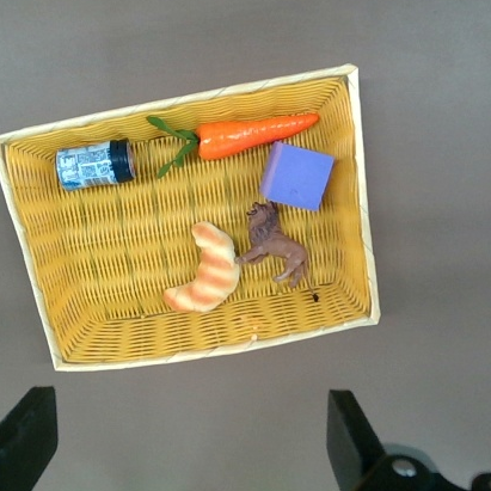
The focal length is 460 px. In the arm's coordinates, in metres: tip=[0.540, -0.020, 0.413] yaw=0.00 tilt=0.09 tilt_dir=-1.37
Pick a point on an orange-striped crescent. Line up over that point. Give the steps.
Orange-striped crescent: pixel (207, 270)
Going straight down, the gripper lands at: (209, 213)
Gap right in the picture: about -0.004 m
Gap up in the picture: about -0.063 m
Picture right, in the arm's axes = (cos(yaw), sin(yaw)) = (cos(0.00), sin(0.00)) = (1.000, 0.000)
Picture up, in the arm's axes = (-sin(yaw), cos(yaw)) = (0.000, 1.000)
Move = gap right * picture right + gap up * picture up = -0.004 * (1.000, 0.000) + (-0.063) * (0.000, 1.000) = (-0.004, -0.063) m
Target = tip + move = (0.540, -0.020) + (-0.004, -0.063) = (0.536, -0.083) m
Length of the move = sqrt((-0.004)^2 + (-0.063)^2) = 0.063 m
Already lined up (within 0.02 m)? 0.063 >= 0.02, so no
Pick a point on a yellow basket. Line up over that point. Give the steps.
Yellow basket: pixel (189, 219)
Going straight down, the gripper lands at: (209, 213)
Gap right in the picture: about -0.025 m
Gap up in the picture: about -0.007 m
Picture right, in the arm's axes = (cos(yaw), sin(yaw)) = (cos(0.00), sin(0.00)) = (1.000, 0.000)
Picture up, in the arm's axes = (-sin(yaw), cos(yaw)) = (0.000, 1.000)
Move = gap right * picture right + gap up * picture up = -0.025 * (1.000, 0.000) + (-0.007) * (0.000, 1.000) = (-0.025, -0.007) m
Target = tip + move = (0.540, -0.020) + (-0.025, -0.007) = (0.515, -0.027) m
Length of the move = sqrt((-0.025)^2 + (-0.007)^2) = 0.026 m
Already lined up (within 0.02 m)? 0.026 >= 0.02, so no
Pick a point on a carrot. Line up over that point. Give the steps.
Carrot: pixel (243, 135)
Going straight down, the gripper lands at: (209, 213)
Gap right in the picture: about 0.039 m
Gap up in the picture: about 0.093 m
Picture right, in the arm's axes = (cos(yaw), sin(yaw)) = (cos(0.00), sin(0.00)) = (1.000, 0.000)
Picture up, in the arm's axes = (-sin(yaw), cos(yaw)) = (0.000, 1.000)
Move = gap right * picture right + gap up * picture up = 0.039 * (1.000, 0.000) + 0.093 * (0.000, 1.000) = (0.039, 0.093) m
Target = tip + move = (0.540, -0.020) + (0.039, 0.093) = (0.579, 0.073) m
Length of the move = sqrt(0.039^2 + 0.093^2) = 0.101 m
Already lined up (within 0.02 m)? 0.101 >= 0.02, so no
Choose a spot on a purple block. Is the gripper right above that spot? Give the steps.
Purple block: pixel (296, 176)
Going straight down, the gripper lands at: (209, 213)
Gap right in the picture: about 0.095 m
Gap up in the picture: about 0.049 m
Picture right, in the arm's axes = (cos(yaw), sin(yaw)) = (cos(0.00), sin(0.00)) = (1.000, 0.000)
Picture up, in the arm's axes = (-sin(yaw), cos(yaw)) = (0.000, 1.000)
Move = gap right * picture right + gap up * picture up = 0.095 * (1.000, 0.000) + 0.049 * (0.000, 1.000) = (0.095, 0.049) m
Target = tip + move = (0.540, -0.020) + (0.095, 0.049) = (0.635, 0.029) m
Length of the move = sqrt(0.095^2 + 0.049^2) = 0.107 m
Lined up (within 0.02 m)? 0.107 >= 0.02, so no
